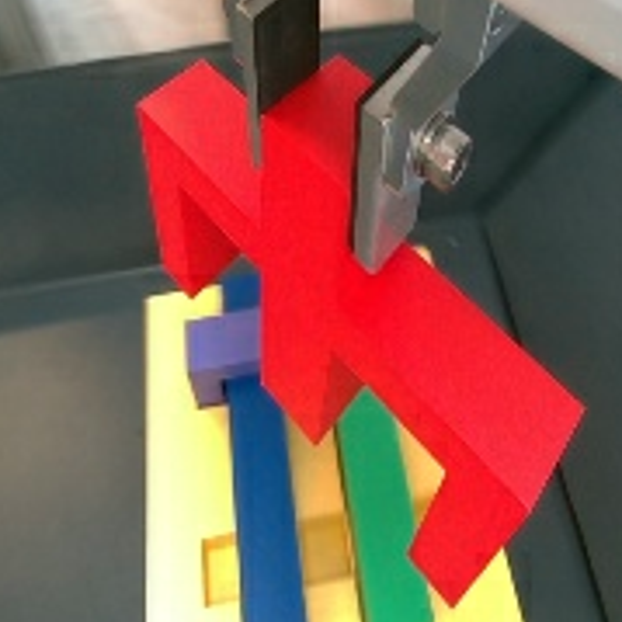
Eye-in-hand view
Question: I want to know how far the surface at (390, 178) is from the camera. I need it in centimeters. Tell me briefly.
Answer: Close to 11.7 cm.

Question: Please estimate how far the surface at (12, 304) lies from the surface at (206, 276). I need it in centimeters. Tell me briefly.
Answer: Around 33.9 cm.

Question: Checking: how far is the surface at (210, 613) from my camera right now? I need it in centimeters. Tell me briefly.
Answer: Somewhere near 33.6 cm.

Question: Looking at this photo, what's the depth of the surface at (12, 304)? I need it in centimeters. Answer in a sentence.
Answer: It's about 48.9 cm away.

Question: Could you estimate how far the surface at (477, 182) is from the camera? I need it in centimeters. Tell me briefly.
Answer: 51.1 cm from the camera.

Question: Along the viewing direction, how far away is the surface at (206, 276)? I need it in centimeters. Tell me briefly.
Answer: Looks like 23.8 cm.

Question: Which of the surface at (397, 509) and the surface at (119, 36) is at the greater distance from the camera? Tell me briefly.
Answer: the surface at (119, 36)

